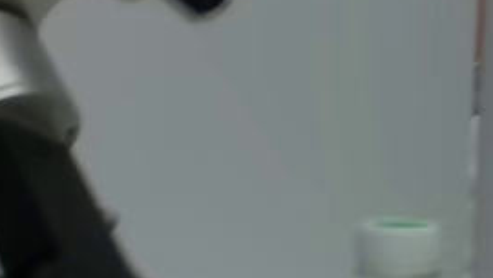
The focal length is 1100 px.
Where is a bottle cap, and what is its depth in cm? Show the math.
Position in the image: (397, 245)
Endpoints: (356, 247), (440, 247)
Size in the image = 440 − 356 = 84 px
Actual size ≈ 3.1 cm
Distance from the camera = focal length × actual size / size in the image = 1100 × 3.1 / 84 = 40.6 cm
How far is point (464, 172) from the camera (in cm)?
94.1
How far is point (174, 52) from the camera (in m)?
0.839
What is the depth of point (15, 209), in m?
0.407
